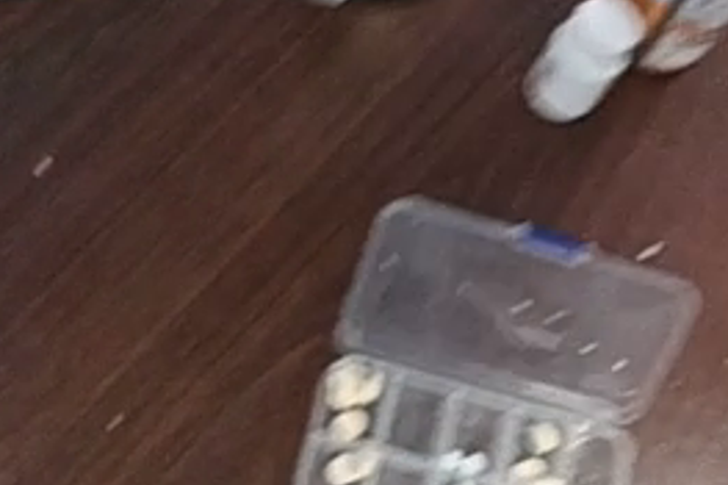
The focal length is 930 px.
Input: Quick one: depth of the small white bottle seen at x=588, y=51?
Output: about 15.3 in
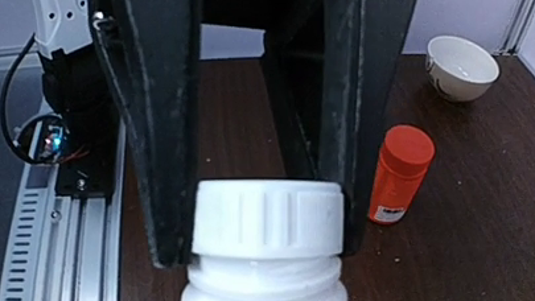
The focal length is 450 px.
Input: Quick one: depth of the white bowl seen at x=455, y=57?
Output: about 26.1 in
